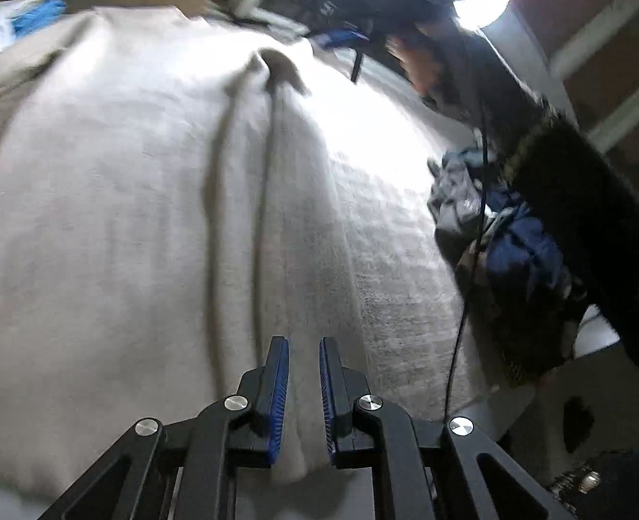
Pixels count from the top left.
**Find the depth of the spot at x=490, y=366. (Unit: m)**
0.285 m

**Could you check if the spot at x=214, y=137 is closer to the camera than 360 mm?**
yes

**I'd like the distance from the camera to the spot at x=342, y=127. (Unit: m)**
0.343 m

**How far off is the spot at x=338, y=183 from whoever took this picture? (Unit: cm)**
27.4 cm

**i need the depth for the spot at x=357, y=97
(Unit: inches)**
17.4 in

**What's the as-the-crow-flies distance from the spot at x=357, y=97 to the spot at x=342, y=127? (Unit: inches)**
6.0 in

